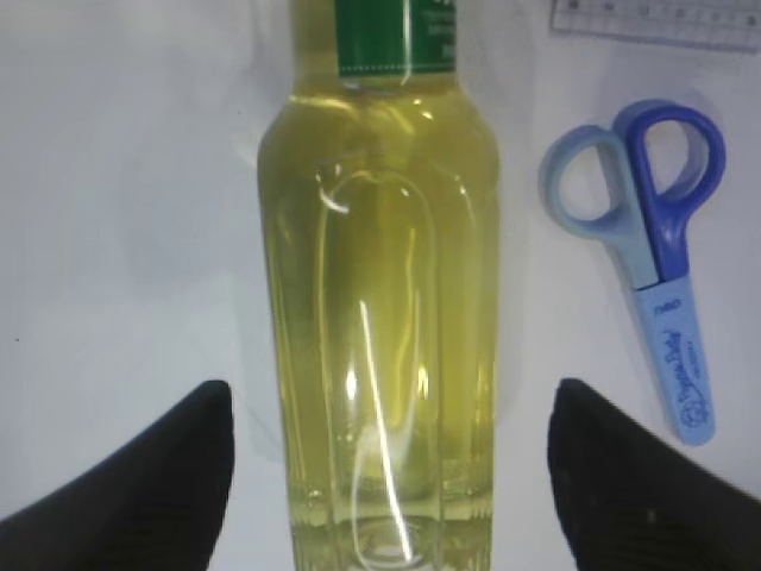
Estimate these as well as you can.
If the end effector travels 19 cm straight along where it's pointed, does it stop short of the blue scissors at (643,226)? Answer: no
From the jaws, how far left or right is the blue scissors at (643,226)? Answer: Maybe 8.1 cm to the right.
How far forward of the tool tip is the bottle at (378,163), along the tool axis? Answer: About 3.2 cm, forward only.
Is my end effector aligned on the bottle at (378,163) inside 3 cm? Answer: no
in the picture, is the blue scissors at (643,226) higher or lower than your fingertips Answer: The blue scissors at (643,226) is higher in the picture.
